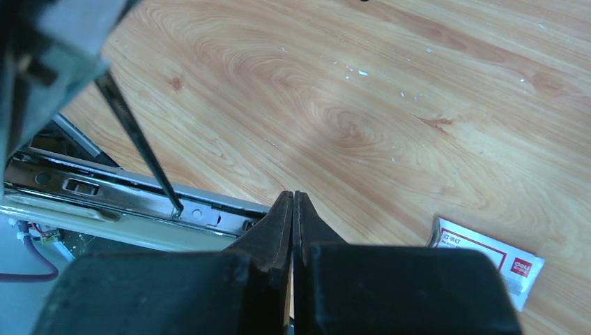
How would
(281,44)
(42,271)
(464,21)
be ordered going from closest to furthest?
(464,21) → (281,44) → (42,271)

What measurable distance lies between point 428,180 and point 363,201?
0.172 ft

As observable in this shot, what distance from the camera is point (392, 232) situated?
237mm

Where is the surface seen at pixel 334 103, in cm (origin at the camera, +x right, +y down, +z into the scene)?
(3.7, -5.4, 26.2)

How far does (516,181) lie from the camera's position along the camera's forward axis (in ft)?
0.695

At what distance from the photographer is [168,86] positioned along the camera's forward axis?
0.327 m

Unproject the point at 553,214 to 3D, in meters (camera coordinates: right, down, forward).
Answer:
(0.179, 0.033, 0.203)

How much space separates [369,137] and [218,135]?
0.147 metres

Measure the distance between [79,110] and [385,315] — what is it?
0.448m

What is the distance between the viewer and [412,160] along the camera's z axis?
23.6cm

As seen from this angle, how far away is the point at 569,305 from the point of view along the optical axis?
0.197 metres

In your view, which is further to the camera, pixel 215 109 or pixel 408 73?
pixel 215 109

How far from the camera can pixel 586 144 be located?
20.0 cm

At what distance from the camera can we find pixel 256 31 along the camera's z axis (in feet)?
0.966

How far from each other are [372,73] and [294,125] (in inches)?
3.18

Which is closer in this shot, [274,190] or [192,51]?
[274,190]

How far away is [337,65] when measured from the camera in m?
0.264

